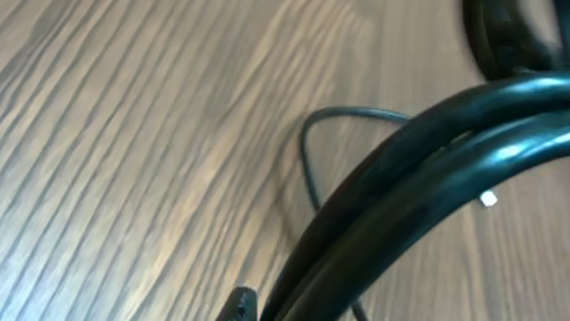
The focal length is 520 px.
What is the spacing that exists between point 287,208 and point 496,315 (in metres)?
0.138

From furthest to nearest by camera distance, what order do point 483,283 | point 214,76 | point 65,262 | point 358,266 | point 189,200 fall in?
point 483,283 > point 214,76 > point 189,200 > point 65,262 > point 358,266

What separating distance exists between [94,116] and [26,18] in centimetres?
6.1

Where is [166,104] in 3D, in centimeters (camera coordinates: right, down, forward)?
(-5.9, -2.8, 26.1)

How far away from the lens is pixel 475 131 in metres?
0.070

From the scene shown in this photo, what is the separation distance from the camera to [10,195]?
7.88 inches

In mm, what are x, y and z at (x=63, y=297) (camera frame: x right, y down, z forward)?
(-81, 50, 191)

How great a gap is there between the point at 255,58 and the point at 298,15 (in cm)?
6.7

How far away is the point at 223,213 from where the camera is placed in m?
0.244

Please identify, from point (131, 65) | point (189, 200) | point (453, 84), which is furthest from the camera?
point (453, 84)

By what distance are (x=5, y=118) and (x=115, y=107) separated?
4.8 centimetres

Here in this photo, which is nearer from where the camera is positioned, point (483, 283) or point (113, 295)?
point (113, 295)

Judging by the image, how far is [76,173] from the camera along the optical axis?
0.218m

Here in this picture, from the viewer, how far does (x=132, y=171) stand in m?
0.232

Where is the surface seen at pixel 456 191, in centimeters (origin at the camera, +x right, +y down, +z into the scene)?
(2.2, 0.4, 6.7)

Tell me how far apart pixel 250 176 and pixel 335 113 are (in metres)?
0.084

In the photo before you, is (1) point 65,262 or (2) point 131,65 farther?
(2) point 131,65

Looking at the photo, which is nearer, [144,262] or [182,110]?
[144,262]

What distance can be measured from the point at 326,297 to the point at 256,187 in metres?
0.192

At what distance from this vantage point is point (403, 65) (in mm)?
390

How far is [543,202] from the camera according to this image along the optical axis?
15.19 inches

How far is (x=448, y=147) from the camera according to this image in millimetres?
70

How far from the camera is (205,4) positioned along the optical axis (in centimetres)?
31.6
